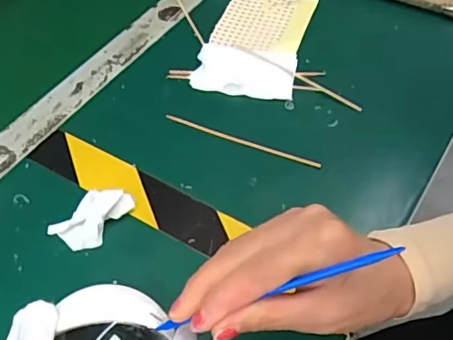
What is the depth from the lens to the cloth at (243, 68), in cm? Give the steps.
Edge pixels: (189, 75), (292, 90)
Physical size across the line of sight ≈ 9.8 cm
Size in pixels = √((292 − 189)² + (90 − 75)²) = 104 px
Focal length ≈ 520 px
Distance = focal length × physical size / size in pixels = 520 × 9.8 / 104 = 49.0 cm
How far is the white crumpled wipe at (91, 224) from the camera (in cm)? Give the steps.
Edge pixels: (67, 247), (129, 194)
Physical size across the line of sight ≈ 6.1 cm
Size in pixels = √((129 − 67)² + (247 − 194)²) = 82 px
Distance = focal length × physical size / size in pixels = 520 × 6.1 / 82 = 38.7 cm
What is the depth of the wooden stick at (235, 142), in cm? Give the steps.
Edge pixels: (166, 117), (321, 167)
Physical size across the line of sight ≈ 13.9 cm
Size in pixels = √((321 − 166)² + (167 − 117)²) = 163 px
Distance = focal length × physical size / size in pixels = 520 × 13.9 / 163 = 44.3 cm
